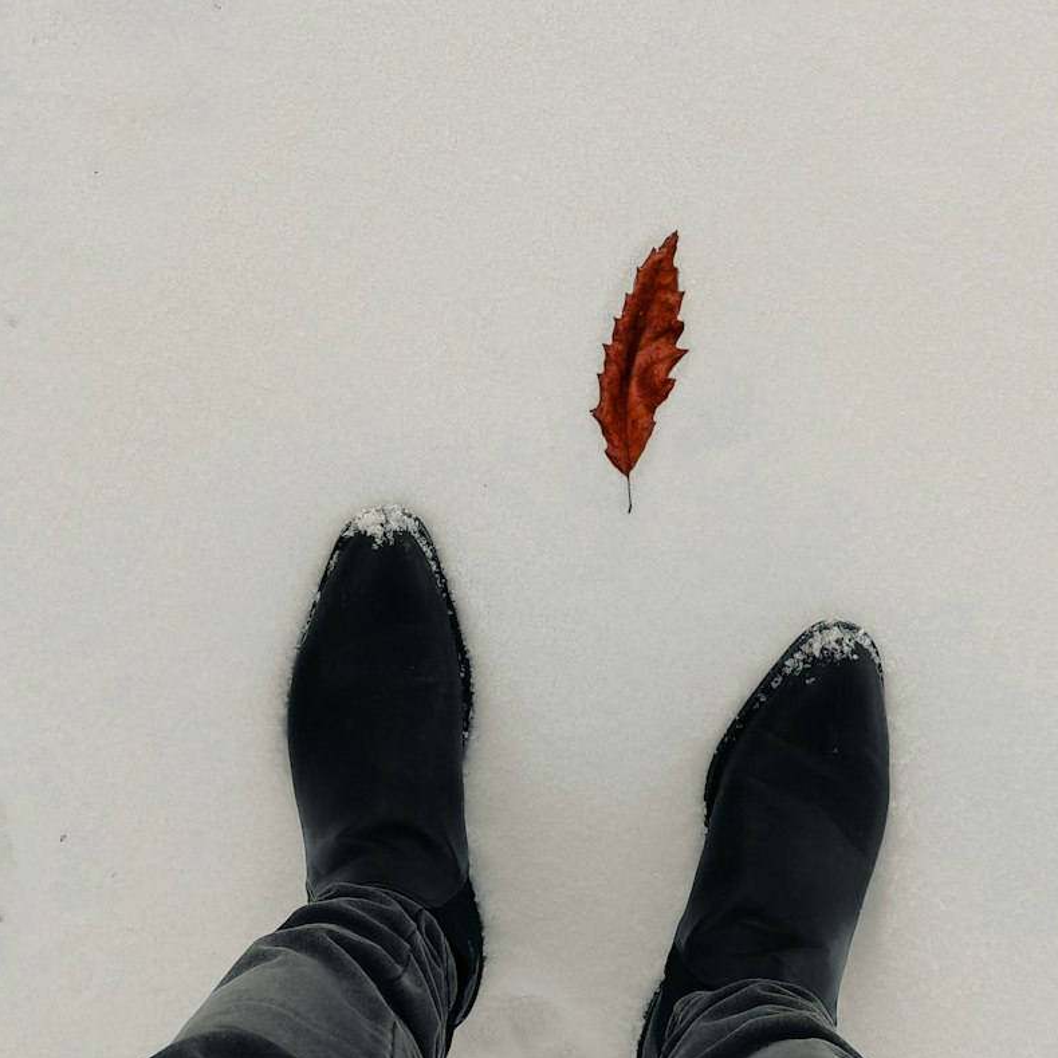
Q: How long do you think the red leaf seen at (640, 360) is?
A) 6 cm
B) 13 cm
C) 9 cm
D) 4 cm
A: B)
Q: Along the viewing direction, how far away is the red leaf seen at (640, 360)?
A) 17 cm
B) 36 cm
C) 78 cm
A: C)
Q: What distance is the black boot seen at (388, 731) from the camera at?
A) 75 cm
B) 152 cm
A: A)
